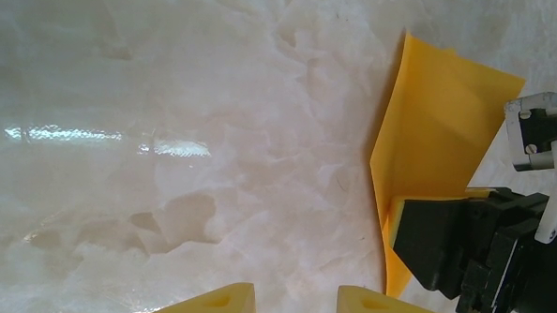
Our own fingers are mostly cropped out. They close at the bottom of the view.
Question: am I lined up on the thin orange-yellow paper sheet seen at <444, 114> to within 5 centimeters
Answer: No

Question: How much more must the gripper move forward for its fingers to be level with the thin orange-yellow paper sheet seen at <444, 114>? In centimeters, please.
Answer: ~16.6 centimeters

